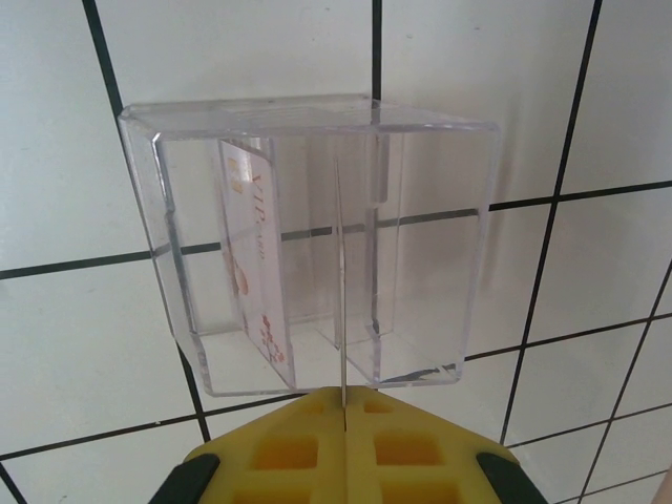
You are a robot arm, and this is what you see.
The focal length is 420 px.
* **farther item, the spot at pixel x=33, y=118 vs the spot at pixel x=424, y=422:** the spot at pixel x=33, y=118
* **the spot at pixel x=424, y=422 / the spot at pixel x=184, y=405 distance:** 18.4 cm
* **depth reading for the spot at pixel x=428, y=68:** 17.2 cm
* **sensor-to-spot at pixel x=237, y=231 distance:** 15.7 cm
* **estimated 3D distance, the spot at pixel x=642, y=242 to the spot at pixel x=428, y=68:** 17.9 cm
